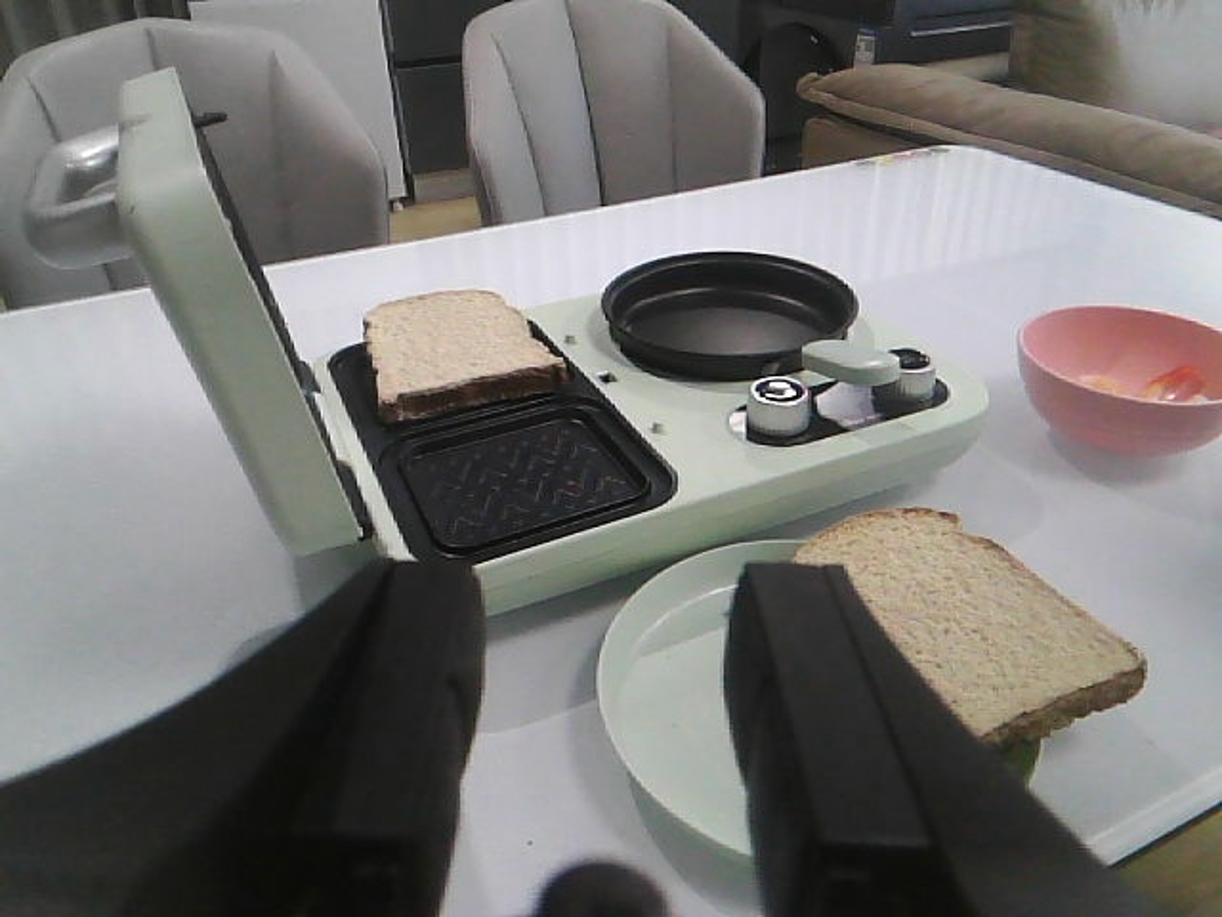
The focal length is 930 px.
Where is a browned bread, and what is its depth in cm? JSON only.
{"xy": [1012, 654], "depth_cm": 39.6}
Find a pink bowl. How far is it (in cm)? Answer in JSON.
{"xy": [1079, 348], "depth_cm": 62.0}
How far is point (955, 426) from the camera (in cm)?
50.7
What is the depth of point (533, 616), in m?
0.462
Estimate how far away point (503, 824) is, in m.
0.368
